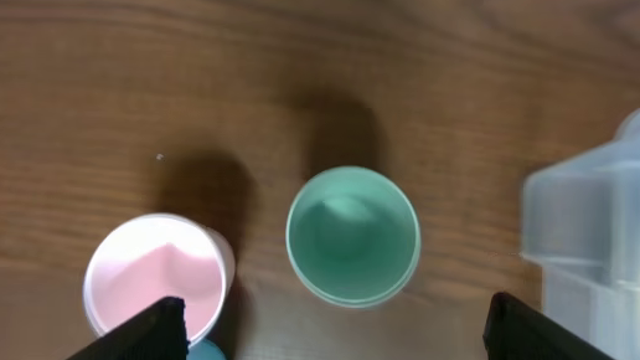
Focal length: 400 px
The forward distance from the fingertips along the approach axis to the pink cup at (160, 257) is 157 mm.
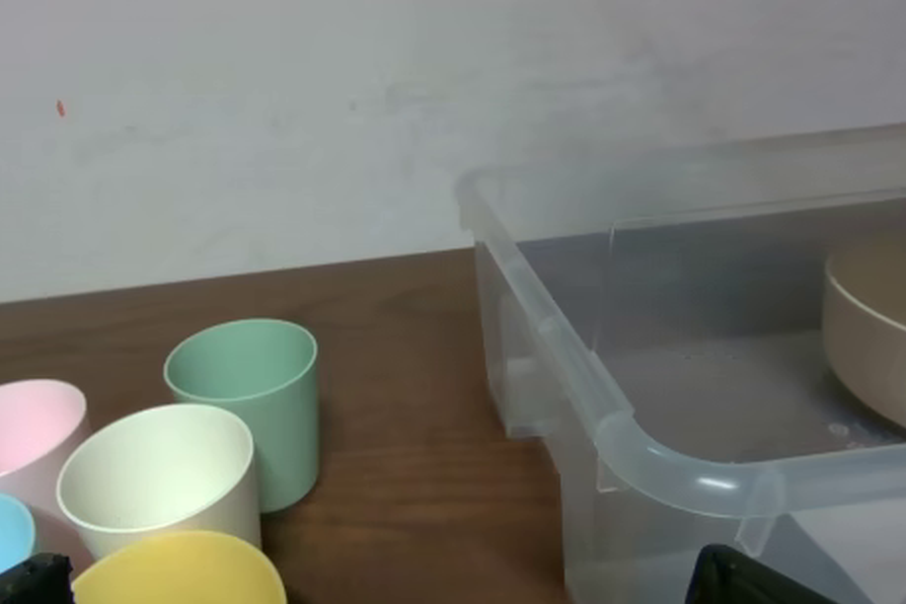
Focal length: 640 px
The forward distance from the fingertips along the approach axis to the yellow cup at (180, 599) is 95 mm.
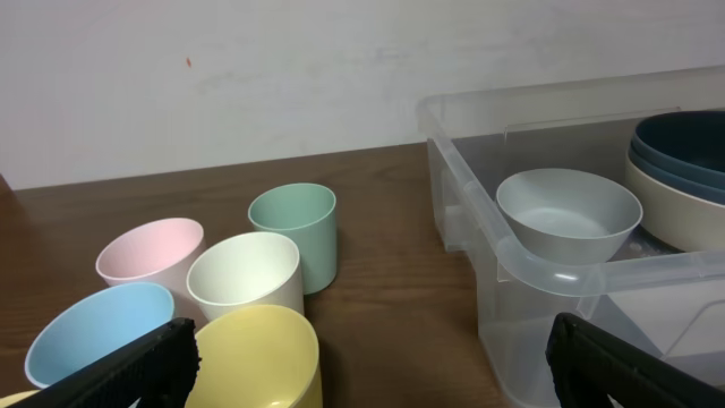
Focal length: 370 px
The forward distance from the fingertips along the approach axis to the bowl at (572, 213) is 255 mm.
